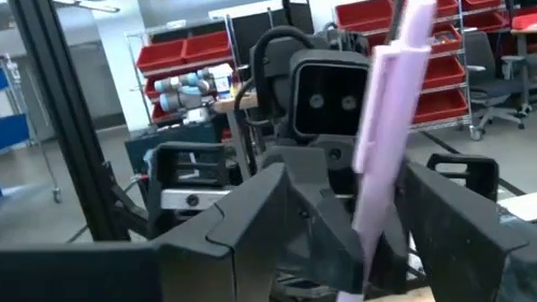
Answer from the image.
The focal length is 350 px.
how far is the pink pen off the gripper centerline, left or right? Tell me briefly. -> Best guess: 1.3 centimeters to the right.
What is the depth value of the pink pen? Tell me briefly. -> Maybe 9.3 centimeters.
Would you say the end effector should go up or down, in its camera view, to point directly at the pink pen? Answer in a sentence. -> I'd say up.
